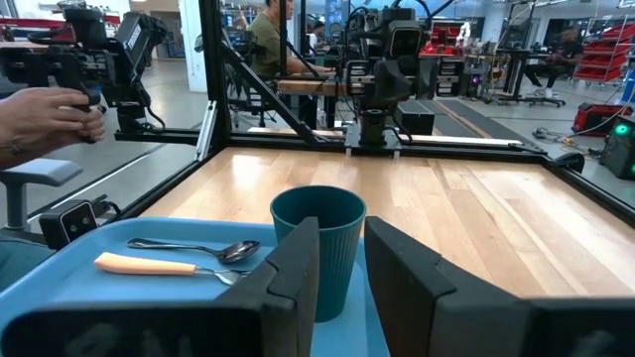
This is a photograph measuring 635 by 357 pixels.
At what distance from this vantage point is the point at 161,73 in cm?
475.2

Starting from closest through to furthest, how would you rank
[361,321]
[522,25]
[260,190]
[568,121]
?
1. [361,321]
2. [260,190]
3. [568,121]
4. [522,25]

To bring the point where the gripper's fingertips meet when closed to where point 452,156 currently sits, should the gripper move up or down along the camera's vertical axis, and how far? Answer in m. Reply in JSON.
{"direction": "up", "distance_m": 0.064}

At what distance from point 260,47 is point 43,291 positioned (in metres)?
1.768

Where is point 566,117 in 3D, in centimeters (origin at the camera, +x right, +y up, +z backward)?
(304.4, 72.3, -388.7)

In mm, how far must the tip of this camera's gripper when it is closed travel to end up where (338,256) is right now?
155

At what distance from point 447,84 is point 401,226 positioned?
25.2 cm

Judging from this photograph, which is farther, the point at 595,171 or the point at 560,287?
the point at 595,171

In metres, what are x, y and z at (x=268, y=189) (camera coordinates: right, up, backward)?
(-0.083, -0.023, -0.560)

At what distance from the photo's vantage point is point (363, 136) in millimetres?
724

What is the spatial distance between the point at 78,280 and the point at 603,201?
0.731m

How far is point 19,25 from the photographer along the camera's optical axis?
2878 millimetres

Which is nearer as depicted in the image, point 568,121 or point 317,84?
point 317,84

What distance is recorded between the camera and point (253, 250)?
382 mm

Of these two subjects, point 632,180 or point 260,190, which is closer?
point 260,190

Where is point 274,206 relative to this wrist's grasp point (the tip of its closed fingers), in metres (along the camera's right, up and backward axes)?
(-0.047, -0.007, -0.169)

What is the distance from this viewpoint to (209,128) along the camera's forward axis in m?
0.719

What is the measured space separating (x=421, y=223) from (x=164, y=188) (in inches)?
16.51

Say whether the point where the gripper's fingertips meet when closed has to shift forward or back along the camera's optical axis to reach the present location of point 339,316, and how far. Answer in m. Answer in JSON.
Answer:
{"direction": "forward", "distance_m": 0.187}

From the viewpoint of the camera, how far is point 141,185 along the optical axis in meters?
2.263

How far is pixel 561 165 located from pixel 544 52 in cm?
474.9

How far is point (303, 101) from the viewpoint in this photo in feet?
6.417

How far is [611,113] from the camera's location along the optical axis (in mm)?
3186

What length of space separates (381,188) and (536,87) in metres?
5.396

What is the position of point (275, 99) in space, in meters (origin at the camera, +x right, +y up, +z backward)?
(-0.092, 0.173, -0.724)

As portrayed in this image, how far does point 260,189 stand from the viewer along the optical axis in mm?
560

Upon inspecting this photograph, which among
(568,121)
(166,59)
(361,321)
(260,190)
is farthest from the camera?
(166,59)
